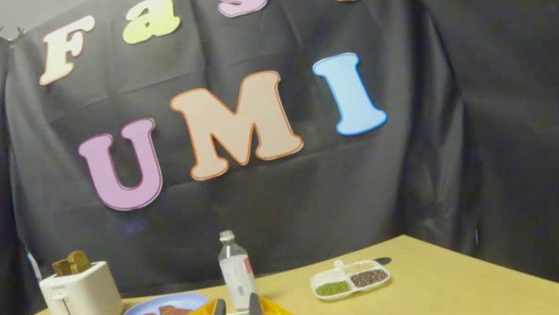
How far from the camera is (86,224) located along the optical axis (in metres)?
0.906

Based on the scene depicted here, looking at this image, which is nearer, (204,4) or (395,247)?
(395,247)

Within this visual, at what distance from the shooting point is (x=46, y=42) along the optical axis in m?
0.987

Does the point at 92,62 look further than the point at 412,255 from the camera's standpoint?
Yes

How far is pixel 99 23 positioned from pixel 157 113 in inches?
23.41

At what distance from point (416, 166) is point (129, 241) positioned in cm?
98.1

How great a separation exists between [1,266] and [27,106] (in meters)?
0.732

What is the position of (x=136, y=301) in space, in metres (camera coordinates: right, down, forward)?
(-0.393, 0.461, 0.706)

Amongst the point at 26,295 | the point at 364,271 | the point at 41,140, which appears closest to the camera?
the point at 364,271

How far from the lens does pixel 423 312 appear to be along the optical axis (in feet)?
1.237

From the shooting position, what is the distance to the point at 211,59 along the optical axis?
1006mm

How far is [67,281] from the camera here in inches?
18.31

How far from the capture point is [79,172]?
0.933m

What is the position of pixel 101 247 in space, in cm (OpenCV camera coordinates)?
(-61.6, 35.6, 90.2)

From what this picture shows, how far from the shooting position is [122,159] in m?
0.944

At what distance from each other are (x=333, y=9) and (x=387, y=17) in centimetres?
20.7

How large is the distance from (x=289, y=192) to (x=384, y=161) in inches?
12.21

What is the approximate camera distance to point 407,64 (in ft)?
3.035

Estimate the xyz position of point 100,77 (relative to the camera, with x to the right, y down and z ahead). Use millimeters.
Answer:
(-656, -361, 976)

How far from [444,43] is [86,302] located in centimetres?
136.2

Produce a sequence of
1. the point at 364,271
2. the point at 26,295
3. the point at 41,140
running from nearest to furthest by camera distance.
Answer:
the point at 364,271
the point at 26,295
the point at 41,140

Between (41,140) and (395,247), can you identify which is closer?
(395,247)

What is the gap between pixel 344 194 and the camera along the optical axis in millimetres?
906
